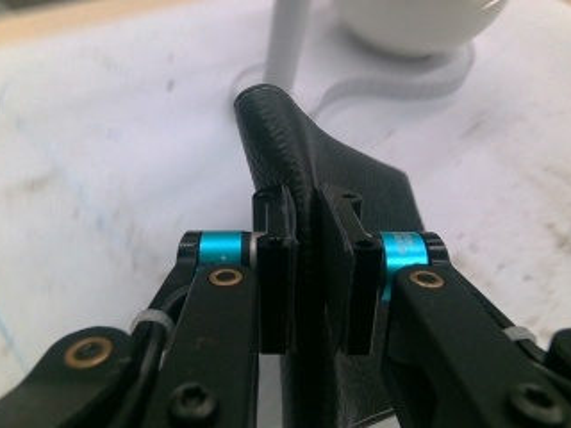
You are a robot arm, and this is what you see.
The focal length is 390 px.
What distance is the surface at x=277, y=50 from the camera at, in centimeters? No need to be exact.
The z-distance from the camera to the surface at x=277, y=50 is 22 centimeters.
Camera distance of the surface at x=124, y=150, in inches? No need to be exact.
From where the picture was taken, the surface at x=124, y=150 is about 8 inches away.
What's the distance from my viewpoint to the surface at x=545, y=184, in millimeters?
From the lens, the surface at x=545, y=184 is about 262 millimeters away.
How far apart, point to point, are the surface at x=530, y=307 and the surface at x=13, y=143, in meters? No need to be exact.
The distance separating the surface at x=530, y=307 and the surface at x=13, y=143 is roughly 0.28 meters.
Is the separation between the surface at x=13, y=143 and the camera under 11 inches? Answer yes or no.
Yes
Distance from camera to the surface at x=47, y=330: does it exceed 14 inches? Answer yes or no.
No
